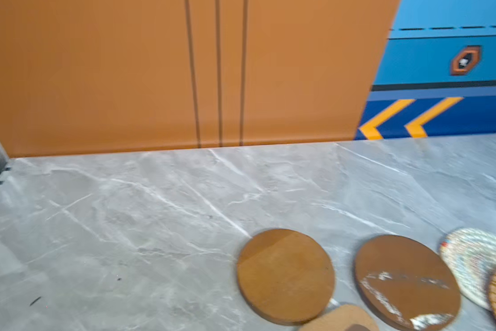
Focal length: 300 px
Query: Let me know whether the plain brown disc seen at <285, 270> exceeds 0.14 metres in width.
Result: No
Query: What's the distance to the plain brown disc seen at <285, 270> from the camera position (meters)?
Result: I'd say 0.339 metres.
